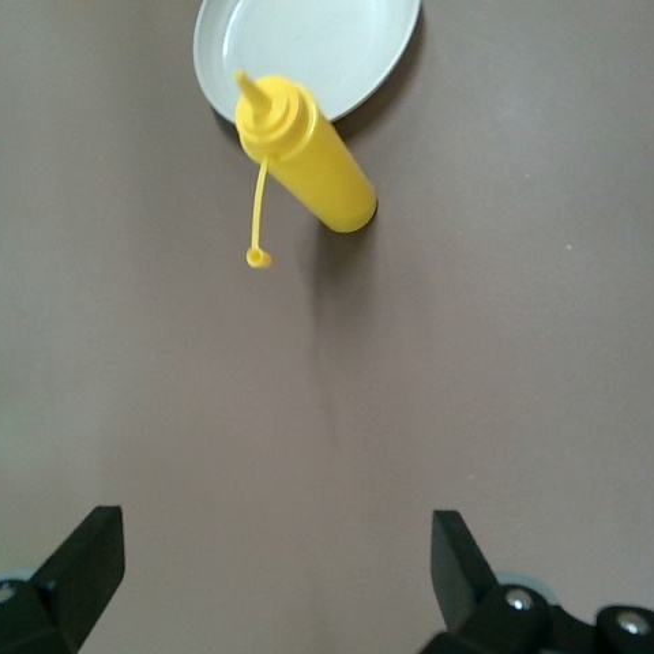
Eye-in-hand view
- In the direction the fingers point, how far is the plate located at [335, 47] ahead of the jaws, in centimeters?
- About 29.3 cm
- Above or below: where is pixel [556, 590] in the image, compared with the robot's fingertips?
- Below
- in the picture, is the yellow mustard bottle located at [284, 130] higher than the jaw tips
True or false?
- True
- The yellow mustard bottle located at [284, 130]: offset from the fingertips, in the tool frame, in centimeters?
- 0.5 cm left, then 14.9 cm up, then 12.5 cm forward
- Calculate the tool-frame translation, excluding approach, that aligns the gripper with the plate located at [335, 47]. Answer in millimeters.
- 29 mm right, then 257 mm up
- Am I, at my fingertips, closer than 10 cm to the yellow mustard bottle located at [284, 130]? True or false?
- False
